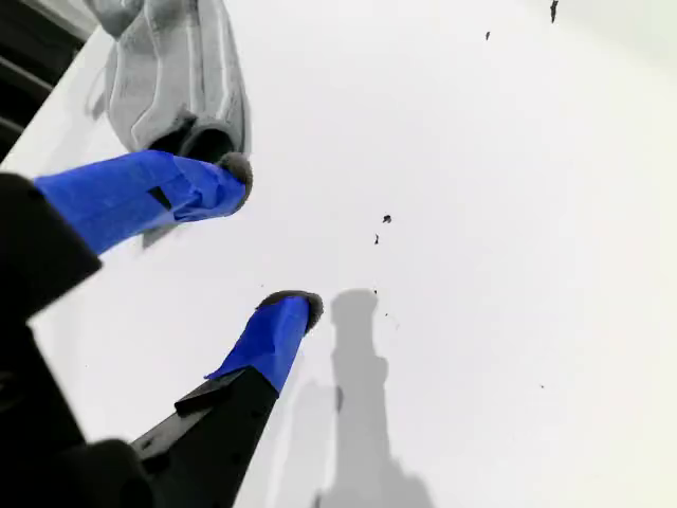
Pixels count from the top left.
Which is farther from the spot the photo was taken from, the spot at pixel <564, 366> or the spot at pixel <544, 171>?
The spot at pixel <544, 171>.

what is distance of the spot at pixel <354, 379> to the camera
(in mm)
168 millimetres.

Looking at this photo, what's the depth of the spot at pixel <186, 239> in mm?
286 millimetres.

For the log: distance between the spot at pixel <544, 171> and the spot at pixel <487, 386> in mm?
67 millimetres.

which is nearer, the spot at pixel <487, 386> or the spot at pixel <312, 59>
The spot at pixel <487, 386>.

